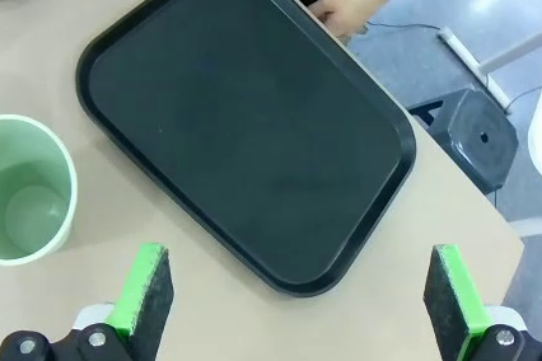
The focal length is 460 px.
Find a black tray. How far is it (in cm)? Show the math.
Pixel: (218, 84)
Endpoints: (137, 8), (369, 231)
Span in pixels = sqrt((369 - 137)^2 + (231 - 8)^2) = 322 px
True span: about 34.2 cm
Distance from the camera = focal length * true span / span in pixels = 460 * 34.2 / 322 = 48.9 cm
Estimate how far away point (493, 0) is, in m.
2.219
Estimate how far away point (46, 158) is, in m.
0.289
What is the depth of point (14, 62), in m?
0.386
